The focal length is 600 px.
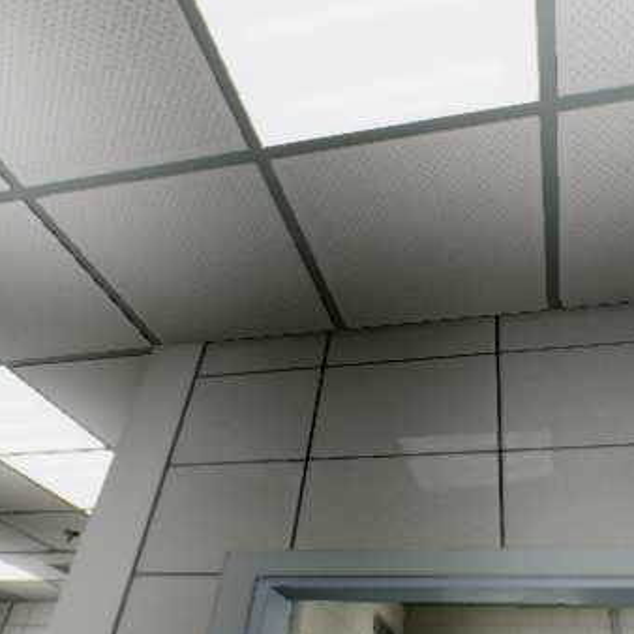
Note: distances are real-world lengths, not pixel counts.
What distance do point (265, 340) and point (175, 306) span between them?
45 cm

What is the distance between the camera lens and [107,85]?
2.18 metres

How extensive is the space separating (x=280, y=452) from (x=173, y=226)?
3.40ft

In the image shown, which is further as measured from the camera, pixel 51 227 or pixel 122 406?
pixel 122 406

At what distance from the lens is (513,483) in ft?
7.04

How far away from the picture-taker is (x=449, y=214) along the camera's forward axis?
231cm

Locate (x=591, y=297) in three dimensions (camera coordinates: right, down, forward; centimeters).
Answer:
(120, -8, 250)

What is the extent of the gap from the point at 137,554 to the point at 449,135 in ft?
6.61

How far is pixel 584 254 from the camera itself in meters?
2.33

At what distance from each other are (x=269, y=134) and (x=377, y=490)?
1.37 meters

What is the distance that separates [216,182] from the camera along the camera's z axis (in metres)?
2.40

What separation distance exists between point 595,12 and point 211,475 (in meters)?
2.20

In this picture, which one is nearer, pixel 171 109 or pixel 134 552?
pixel 171 109

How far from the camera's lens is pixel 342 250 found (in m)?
2.55

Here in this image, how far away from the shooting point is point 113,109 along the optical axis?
2.25m

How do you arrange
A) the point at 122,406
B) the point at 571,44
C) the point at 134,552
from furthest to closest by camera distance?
the point at 122,406 > the point at 134,552 > the point at 571,44

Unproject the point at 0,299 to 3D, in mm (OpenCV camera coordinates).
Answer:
(-1490, -59, 3177)

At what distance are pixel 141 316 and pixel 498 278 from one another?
5.66 feet

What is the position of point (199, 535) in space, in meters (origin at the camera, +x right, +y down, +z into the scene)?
(-0.47, 0.91, 2.47)

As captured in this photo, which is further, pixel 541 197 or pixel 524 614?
pixel 524 614

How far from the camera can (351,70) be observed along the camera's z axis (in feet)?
6.46

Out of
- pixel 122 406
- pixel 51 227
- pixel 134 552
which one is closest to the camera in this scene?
pixel 134 552

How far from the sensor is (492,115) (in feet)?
6.55
